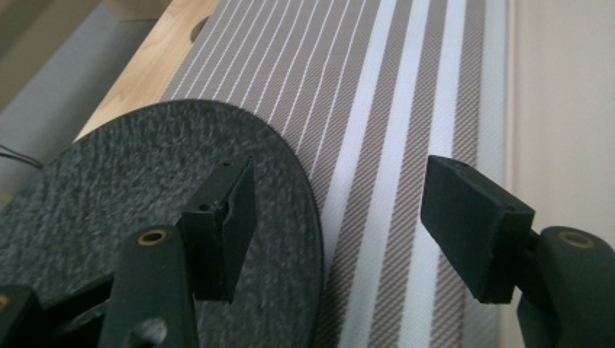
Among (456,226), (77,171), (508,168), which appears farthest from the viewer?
(77,171)

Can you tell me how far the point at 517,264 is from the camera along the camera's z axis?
72 millimetres

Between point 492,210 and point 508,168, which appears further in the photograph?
point 508,168

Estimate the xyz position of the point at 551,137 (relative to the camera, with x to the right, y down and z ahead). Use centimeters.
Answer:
(11.3, -1.7, 14.4)

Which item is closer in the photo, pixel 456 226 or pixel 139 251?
pixel 139 251

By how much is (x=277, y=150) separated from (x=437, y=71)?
0.106m

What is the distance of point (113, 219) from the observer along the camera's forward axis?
18.4 cm

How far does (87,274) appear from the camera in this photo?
170mm

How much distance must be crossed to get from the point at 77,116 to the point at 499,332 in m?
1.363

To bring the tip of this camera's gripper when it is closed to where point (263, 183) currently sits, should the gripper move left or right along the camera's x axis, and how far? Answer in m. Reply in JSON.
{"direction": "left", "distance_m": 0.032}

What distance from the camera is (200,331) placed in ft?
0.457

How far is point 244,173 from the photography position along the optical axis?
9.2cm

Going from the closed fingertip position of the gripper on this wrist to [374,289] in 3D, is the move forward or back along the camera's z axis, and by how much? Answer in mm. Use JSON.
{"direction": "forward", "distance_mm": 25}

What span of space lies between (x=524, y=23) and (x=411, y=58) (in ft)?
0.209

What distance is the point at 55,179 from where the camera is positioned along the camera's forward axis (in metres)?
0.198

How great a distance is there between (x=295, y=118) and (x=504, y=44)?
0.418 ft

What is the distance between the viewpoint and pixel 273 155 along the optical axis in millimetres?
159

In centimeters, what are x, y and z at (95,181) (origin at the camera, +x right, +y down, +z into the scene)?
(-13.3, 0.5, 19.5)

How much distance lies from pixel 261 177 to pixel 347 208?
1.80 inches

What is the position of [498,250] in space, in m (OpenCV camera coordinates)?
(0.044, 0.018, 0.072)

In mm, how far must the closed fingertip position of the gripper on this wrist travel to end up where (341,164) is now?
61

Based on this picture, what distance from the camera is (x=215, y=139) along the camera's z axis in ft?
0.595

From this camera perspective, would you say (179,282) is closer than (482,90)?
Yes

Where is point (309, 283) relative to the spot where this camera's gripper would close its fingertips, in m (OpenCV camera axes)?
(-0.009, 0.041, 0.012)

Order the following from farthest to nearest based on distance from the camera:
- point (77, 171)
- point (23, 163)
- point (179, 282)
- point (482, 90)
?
point (23, 163)
point (77, 171)
point (482, 90)
point (179, 282)

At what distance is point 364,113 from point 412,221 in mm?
70

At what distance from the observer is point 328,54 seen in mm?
216
